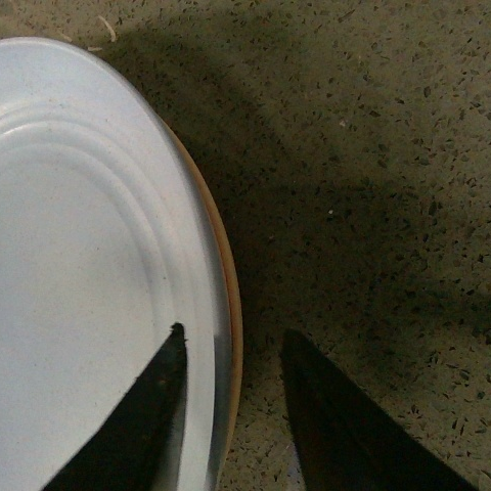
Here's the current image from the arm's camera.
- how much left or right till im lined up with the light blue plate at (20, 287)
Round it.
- left by 8 centimetres
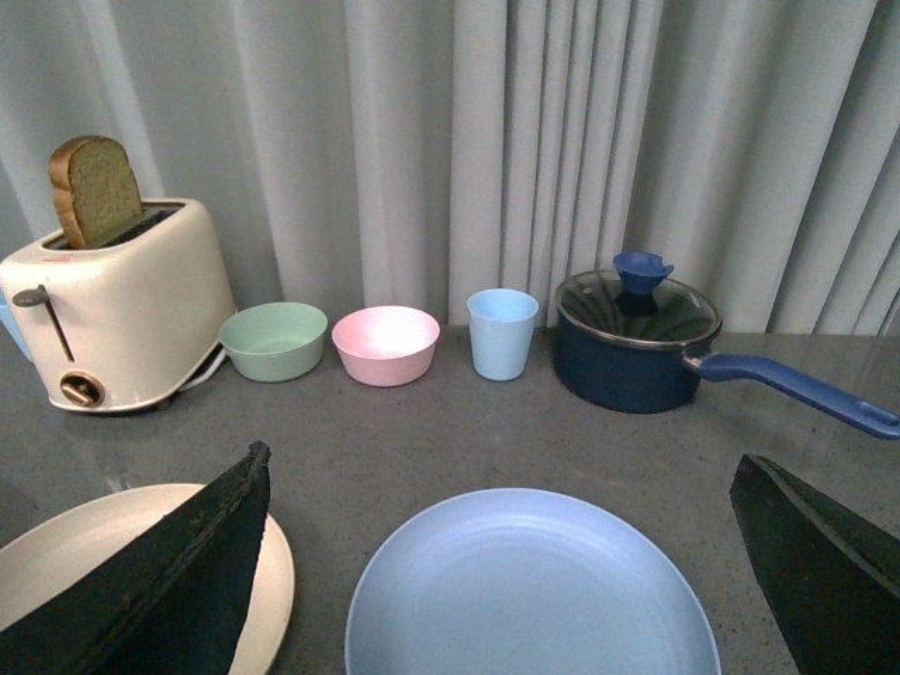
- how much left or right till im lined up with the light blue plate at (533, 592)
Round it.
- right by 5 centimetres
